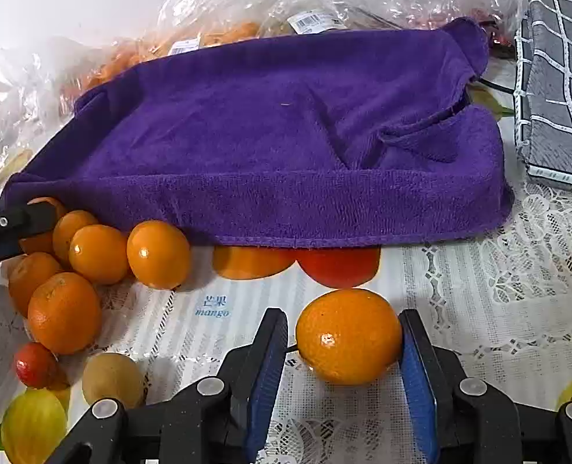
<question>please estimate depth for the spot at pixel (472, 194)
(in inches)</question>
<answer>About 5.0 in.</answer>
<question>So which is further, the spot at pixel (87, 228) or the spot at pixel (223, 11)?</question>
<answer>The spot at pixel (223, 11).</answer>
<question>The spot at pixel (126, 288): less than 20 in from camera?</question>
<answer>Yes.</answer>
<question>How far would I have to move to get from the spot at pixel (251, 252) to the spot at pixel (223, 11) in a straight line (inches)?</question>
<answer>About 13.8 in.</answer>
<question>What distance is the spot at pixel (251, 252) from the camera at (inches)?</question>
<answer>About 6.8 in.</answer>
<question>What's the depth to the spot at pixel (306, 155) (inches)?</question>
<answer>About 8.2 in.</answer>
<question>Tell me how far into the scene the spot at pixel (387, 311) sits, measured from the camera. (in inches)</question>
<answer>About 4.2 in.</answer>
